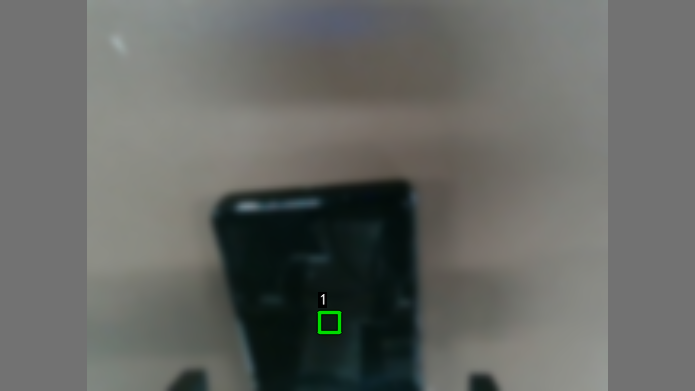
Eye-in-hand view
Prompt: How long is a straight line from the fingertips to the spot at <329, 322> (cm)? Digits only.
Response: 2.2

